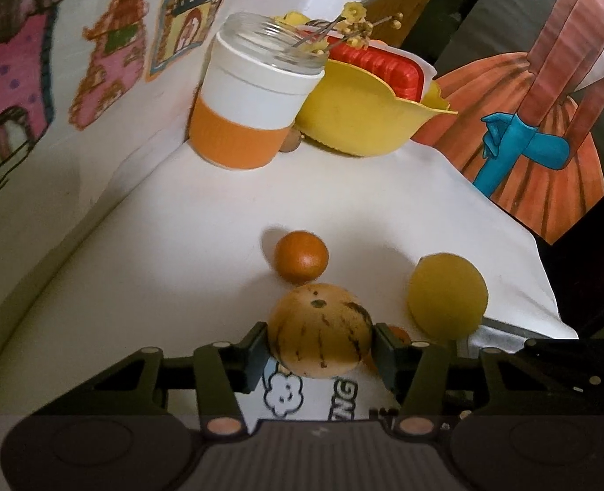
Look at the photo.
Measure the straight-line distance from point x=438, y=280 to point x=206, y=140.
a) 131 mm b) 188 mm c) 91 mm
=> b) 188 mm
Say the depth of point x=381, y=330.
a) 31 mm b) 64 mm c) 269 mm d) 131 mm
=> d) 131 mm
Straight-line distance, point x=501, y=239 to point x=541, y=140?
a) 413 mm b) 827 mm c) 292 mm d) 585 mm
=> a) 413 mm
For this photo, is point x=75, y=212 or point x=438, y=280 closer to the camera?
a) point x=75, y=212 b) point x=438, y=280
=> a) point x=75, y=212
